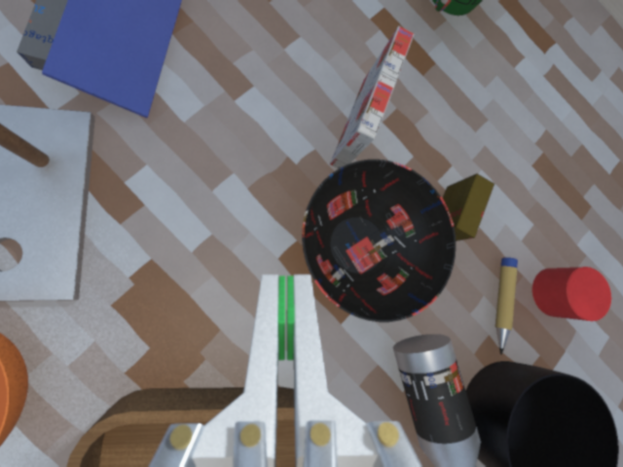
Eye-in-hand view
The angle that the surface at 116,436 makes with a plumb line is 90°.
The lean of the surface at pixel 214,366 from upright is 90°.
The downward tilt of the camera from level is 74°.
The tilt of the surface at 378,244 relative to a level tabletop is 1°.
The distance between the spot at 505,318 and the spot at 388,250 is 124 millimetres.
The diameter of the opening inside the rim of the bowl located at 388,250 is 119 millimetres.
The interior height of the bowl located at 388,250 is 49 millimetres.
